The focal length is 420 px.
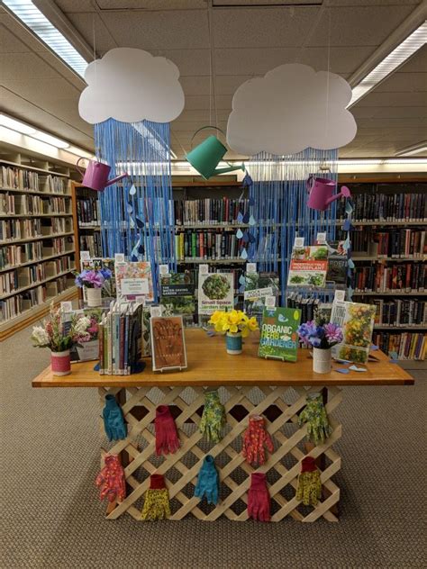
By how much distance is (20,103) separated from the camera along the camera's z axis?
4332 mm

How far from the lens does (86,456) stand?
8.44ft

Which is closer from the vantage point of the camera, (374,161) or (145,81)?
(145,81)

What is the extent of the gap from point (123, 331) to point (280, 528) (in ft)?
3.84

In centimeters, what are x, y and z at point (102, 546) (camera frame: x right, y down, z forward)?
(-49, 116, 187)

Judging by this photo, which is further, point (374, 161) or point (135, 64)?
point (374, 161)

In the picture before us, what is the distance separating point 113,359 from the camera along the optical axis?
1.87 metres

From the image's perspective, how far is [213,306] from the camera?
2.27 m

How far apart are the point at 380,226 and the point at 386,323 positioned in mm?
931

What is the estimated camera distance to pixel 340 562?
1.77 meters

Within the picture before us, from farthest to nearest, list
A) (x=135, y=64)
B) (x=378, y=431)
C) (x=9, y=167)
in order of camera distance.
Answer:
(x=9, y=167) > (x=378, y=431) > (x=135, y=64)

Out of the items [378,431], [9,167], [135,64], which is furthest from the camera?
[9,167]

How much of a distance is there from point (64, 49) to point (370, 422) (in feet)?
11.0

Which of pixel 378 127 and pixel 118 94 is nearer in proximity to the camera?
pixel 118 94

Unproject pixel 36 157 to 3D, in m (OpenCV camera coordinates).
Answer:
(-2.78, -2.00, 6.61)

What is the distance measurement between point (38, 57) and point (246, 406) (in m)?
2.87

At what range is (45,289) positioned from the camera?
6.62 meters

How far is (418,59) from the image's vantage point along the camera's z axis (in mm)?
3229

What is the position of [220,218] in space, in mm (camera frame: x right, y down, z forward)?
(62, -608, 3863)

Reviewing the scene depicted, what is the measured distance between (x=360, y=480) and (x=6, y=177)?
5050 mm

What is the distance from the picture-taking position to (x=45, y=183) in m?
6.57

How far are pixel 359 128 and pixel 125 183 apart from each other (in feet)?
14.7

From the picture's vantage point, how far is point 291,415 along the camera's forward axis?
1.89 m
